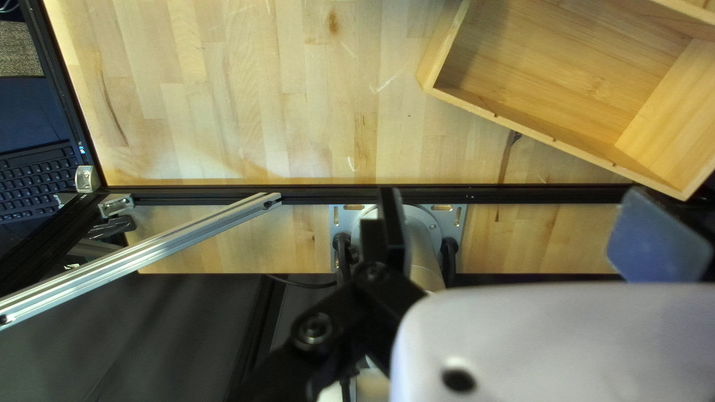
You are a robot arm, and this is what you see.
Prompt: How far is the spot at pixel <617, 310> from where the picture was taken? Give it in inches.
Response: Somewhere near 3.3 inches.

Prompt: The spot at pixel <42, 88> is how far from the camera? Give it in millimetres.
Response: Roughly 654 millimetres.

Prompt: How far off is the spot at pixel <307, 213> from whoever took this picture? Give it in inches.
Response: Its depth is about 21.3 inches.

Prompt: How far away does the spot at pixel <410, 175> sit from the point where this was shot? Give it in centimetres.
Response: 51.1 centimetres from the camera.

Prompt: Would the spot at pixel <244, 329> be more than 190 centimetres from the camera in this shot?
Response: no

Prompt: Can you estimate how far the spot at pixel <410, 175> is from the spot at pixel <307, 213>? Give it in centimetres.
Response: About 15.0 centimetres apart.

